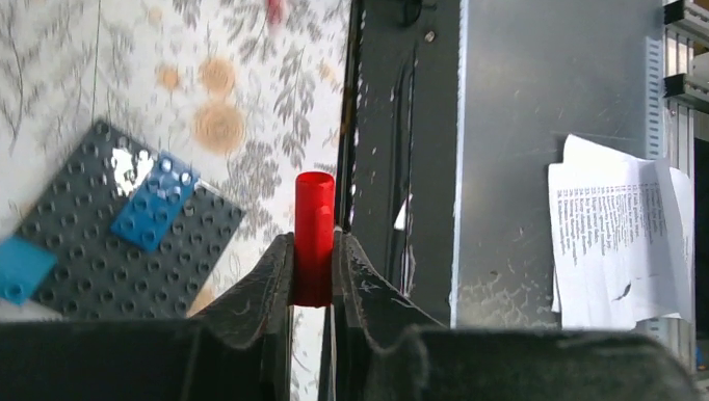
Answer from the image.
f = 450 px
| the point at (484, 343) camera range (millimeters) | 34 |
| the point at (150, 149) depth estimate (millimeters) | 321 |
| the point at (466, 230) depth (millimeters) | 474 |
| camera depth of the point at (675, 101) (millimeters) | 681 |
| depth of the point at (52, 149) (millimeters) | 295 |
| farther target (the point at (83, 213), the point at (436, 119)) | point at (436, 119) |
